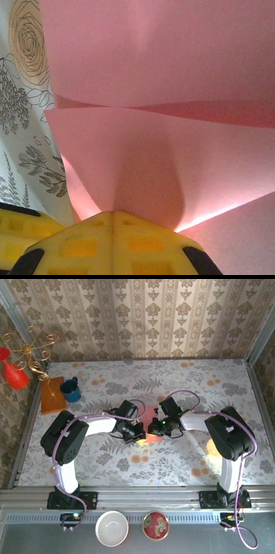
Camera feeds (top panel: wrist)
The fingertips will meet the paper at (165, 58) after a gripper-frame move of 0.6 in right, 2.6 in up and 0.1 in back.
